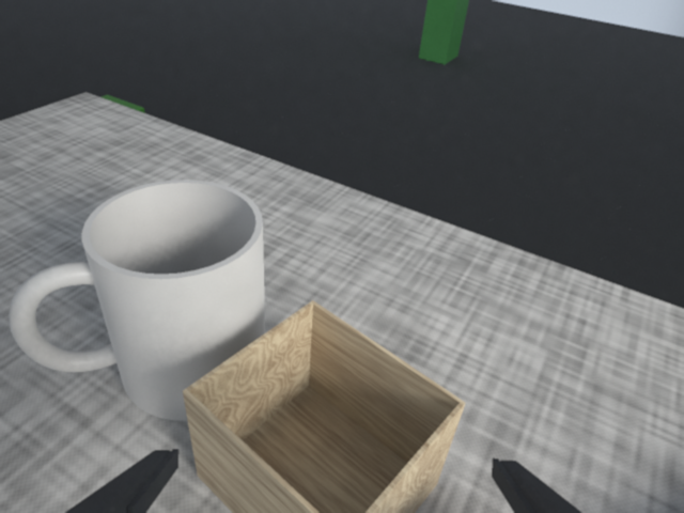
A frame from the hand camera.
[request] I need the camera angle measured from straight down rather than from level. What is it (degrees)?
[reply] 52°
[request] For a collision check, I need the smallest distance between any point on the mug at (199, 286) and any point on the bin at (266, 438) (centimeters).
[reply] 1.7 cm
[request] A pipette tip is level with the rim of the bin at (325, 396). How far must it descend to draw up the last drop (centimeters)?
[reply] 6.0 cm
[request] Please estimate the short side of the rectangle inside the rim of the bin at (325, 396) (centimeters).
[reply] 6.9 cm
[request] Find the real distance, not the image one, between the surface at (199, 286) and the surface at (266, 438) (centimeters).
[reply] 8.9 cm
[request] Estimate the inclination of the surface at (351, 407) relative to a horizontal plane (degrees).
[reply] 90°
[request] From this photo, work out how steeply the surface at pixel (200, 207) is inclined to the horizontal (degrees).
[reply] 90°
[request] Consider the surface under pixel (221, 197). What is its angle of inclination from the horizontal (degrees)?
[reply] 90°
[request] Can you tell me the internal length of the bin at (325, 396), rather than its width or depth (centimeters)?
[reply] 7.9 cm
